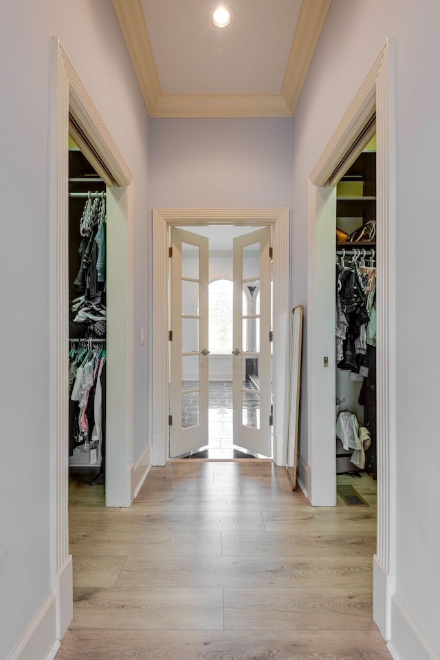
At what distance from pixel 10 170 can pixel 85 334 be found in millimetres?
1841

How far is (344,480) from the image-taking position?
2844mm

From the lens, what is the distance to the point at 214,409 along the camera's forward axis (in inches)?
217

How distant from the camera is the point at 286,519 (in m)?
2.25

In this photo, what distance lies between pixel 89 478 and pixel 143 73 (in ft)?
9.97

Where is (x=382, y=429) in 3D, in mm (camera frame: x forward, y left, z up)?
(1403, -615, -375)

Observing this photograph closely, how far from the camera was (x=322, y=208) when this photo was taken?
2463 mm

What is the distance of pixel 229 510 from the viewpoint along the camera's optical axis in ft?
7.72

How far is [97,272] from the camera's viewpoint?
2617mm

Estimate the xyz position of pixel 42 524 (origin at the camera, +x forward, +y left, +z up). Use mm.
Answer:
(1281, 614, -670)

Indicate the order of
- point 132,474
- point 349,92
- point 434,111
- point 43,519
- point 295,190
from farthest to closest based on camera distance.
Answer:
point 295,190 > point 132,474 > point 349,92 > point 43,519 > point 434,111

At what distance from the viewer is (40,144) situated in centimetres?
127

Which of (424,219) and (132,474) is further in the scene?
(132,474)

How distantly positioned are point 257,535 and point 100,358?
153 centimetres

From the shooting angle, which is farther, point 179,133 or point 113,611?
point 179,133

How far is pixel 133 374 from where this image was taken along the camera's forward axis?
8.34 feet

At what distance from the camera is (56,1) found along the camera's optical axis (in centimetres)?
137

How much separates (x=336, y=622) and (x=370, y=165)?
3098 millimetres

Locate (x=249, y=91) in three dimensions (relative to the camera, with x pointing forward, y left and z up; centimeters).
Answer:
(302, -24, 194)

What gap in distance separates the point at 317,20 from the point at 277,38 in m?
0.32

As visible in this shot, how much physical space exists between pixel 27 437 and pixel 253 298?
8.37 feet

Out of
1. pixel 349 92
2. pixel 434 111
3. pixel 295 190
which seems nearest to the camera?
pixel 434 111

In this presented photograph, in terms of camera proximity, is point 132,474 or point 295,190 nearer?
point 132,474
